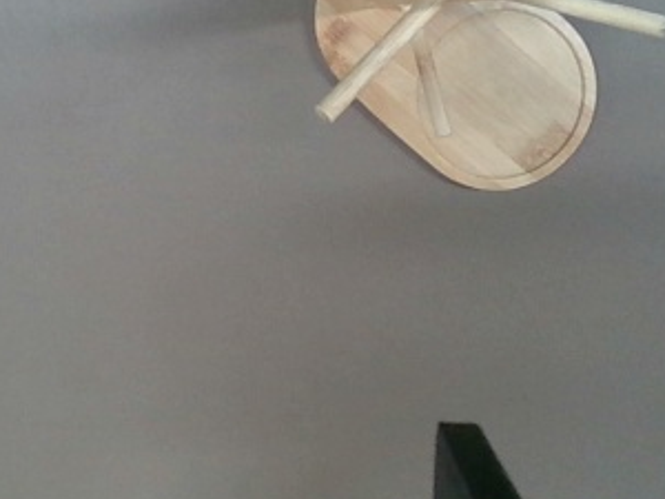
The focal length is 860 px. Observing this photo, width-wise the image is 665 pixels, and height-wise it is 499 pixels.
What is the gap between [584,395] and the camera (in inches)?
27.44

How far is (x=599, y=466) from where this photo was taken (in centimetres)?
71.4

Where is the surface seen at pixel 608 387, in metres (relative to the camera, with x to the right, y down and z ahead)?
(0.208, 0.102, 0.697)

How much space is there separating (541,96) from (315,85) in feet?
0.527

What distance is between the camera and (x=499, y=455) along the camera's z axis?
0.702 metres

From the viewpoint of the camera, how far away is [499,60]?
0.611 m

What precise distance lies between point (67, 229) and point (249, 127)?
0.153 metres

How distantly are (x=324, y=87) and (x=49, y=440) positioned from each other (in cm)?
33.9

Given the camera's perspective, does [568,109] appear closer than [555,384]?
Yes

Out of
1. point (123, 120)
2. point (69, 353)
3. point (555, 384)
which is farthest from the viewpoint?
point (555, 384)

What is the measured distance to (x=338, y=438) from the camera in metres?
0.683

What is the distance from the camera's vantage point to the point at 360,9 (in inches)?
23.14

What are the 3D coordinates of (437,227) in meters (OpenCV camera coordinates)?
(0.076, -0.018, 0.648)

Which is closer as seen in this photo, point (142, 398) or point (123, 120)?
point (123, 120)

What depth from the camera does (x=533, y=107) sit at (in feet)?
2.044

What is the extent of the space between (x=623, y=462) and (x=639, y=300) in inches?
5.14

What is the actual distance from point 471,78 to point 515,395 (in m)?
0.246

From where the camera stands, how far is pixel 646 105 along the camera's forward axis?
0.642m

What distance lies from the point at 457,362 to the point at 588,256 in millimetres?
125

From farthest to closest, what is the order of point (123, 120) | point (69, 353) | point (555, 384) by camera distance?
1. point (555, 384)
2. point (69, 353)
3. point (123, 120)

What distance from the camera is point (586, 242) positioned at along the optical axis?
0.665 meters

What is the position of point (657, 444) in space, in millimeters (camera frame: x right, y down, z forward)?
(248, 148, 715)

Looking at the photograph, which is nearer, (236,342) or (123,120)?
(123,120)
